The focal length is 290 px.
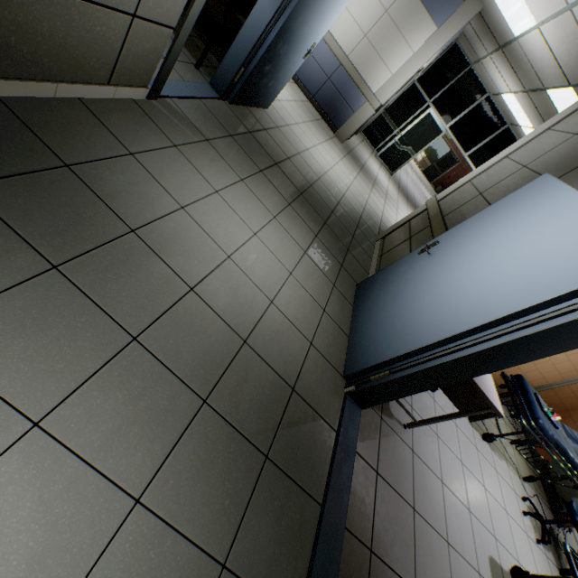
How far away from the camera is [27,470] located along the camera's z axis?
3.36ft

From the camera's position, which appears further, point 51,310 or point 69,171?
point 69,171

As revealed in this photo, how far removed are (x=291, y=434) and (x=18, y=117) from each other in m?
2.47

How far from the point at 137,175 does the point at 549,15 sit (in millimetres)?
5444

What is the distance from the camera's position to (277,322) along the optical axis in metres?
2.31

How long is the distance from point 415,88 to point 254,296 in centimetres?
978

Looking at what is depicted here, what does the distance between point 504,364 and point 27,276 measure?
265 centimetres

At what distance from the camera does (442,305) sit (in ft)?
7.35

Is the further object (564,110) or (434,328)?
(564,110)

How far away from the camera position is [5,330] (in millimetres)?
1160

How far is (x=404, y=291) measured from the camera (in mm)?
2760

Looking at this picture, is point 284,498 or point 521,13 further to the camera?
point 521,13

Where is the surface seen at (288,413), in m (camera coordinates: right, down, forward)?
(0.00, 0.84, 1.95)

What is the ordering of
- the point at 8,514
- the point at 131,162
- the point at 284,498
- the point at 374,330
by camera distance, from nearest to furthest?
the point at 8,514, the point at 284,498, the point at 131,162, the point at 374,330

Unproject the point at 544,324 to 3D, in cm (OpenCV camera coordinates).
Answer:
(147, 21, 167)

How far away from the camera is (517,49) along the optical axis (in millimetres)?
5090

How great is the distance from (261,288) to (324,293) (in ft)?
2.98

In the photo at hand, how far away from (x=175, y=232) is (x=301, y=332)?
126 centimetres

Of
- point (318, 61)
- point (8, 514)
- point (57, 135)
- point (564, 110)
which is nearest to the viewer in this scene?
point (8, 514)

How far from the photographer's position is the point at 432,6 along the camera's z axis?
544 centimetres

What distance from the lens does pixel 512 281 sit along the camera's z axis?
1927 millimetres

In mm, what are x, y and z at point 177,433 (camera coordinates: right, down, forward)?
(-547, 706, 1417)

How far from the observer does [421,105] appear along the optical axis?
8875 millimetres
